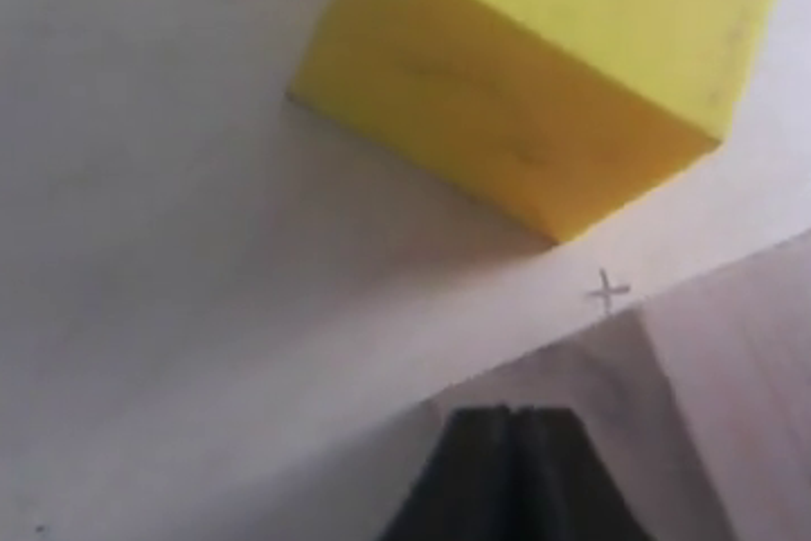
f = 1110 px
how should the end effector move to reach the yellow cube, relative to itself
Answer: right: 0.3 cm / up: 4.1 cm / forward: 4.9 cm
